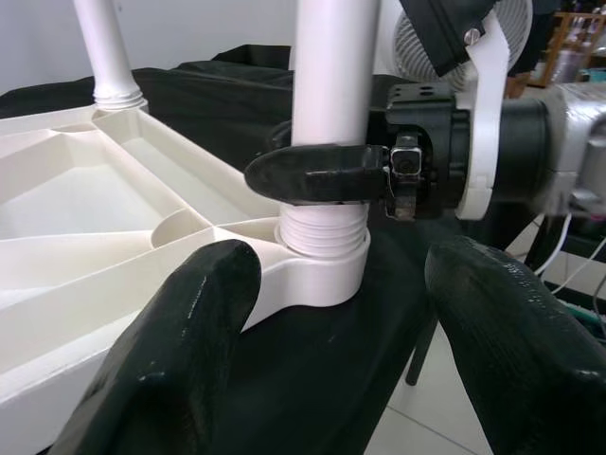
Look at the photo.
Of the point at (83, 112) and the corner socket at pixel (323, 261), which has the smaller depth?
corner socket at pixel (323, 261)
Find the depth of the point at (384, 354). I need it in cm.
21.6
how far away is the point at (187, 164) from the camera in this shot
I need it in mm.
324
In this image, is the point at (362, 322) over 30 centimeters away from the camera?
No.
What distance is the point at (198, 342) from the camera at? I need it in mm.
64
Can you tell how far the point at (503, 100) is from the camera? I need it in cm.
16.3
